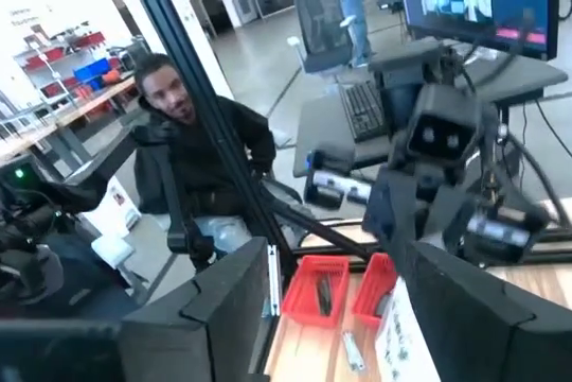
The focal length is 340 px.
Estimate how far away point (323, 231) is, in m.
0.727
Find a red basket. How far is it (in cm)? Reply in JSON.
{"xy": [316, 266], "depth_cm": 78.4}
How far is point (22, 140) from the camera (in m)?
2.686
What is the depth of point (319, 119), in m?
1.338
